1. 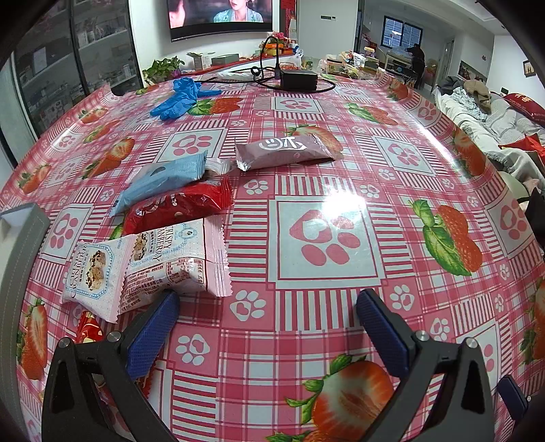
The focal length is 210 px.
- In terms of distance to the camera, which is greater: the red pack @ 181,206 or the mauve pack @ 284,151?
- The mauve pack lies farther out.
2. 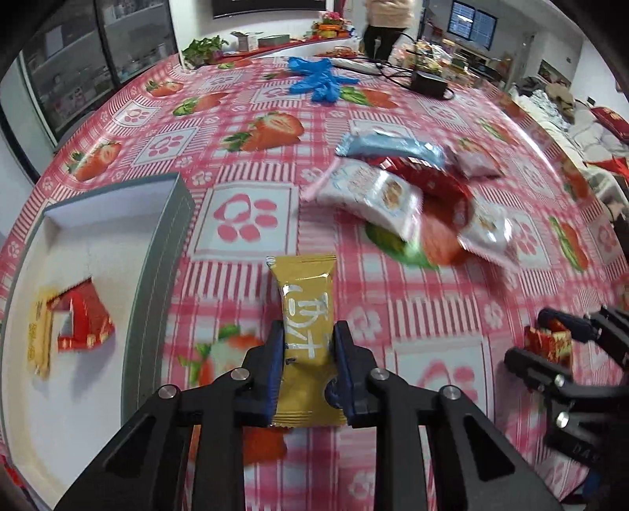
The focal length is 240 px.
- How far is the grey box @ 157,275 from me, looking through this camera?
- 0.114 metres from the camera.
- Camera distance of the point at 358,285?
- 0.138 metres, roughly.
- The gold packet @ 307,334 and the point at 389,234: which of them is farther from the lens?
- I think the point at 389,234.
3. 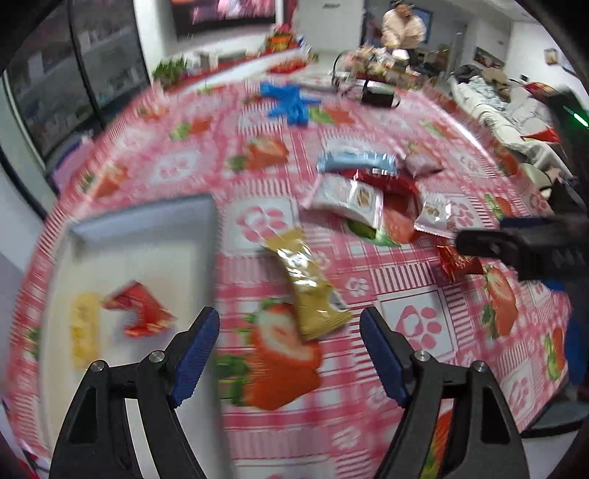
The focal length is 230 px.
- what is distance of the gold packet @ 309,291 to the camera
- 0.166 metres, roughly.
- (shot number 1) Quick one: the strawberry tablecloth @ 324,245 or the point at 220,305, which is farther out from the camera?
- The strawberry tablecloth @ 324,245 is deeper.
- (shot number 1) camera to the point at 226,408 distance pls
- It's about 0.075 metres away.
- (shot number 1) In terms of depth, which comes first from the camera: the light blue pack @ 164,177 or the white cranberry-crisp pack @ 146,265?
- The white cranberry-crisp pack, I think.
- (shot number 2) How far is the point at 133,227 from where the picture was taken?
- Maybe 0.152 metres.
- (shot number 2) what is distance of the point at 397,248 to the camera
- The camera is 0.150 metres from the point at 397,248.
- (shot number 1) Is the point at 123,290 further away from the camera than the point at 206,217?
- Nope.
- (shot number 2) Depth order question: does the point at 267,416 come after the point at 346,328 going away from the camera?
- Nope.
